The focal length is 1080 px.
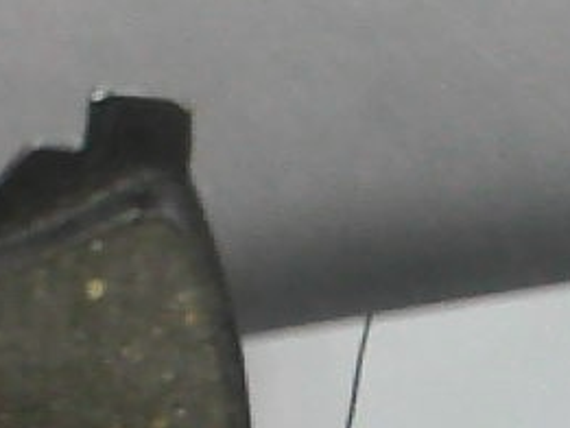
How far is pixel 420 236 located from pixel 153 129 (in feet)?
1.539

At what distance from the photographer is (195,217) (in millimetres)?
113

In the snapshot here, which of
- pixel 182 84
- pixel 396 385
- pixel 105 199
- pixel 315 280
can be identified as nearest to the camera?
pixel 105 199

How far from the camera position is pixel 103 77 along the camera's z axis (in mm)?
564

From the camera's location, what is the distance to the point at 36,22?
583 millimetres

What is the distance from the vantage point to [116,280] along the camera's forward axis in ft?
0.363

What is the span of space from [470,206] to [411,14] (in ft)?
0.542

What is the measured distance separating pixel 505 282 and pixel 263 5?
0.217 meters

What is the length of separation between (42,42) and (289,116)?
0.452 feet

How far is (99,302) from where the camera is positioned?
0.362ft

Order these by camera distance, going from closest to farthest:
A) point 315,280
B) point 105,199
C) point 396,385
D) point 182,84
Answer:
point 105,199
point 315,280
point 182,84
point 396,385

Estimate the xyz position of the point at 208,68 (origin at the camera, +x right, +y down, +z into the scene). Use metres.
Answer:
(-0.042, -0.080, 0.598)

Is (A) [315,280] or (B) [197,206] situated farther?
(A) [315,280]

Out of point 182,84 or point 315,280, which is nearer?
point 315,280

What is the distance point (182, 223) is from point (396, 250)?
0.460 metres

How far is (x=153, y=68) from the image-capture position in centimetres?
58.3

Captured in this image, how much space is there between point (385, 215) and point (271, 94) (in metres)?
0.093

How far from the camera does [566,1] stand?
2.549 ft

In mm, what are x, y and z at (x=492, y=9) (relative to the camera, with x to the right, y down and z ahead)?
(130, -130, 738)

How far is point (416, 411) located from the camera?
1.685 meters

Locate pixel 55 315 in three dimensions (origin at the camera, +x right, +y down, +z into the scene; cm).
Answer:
(-2.4, 1.1, 11.0)

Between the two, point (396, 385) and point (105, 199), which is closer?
point (105, 199)

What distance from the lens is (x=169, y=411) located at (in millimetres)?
113
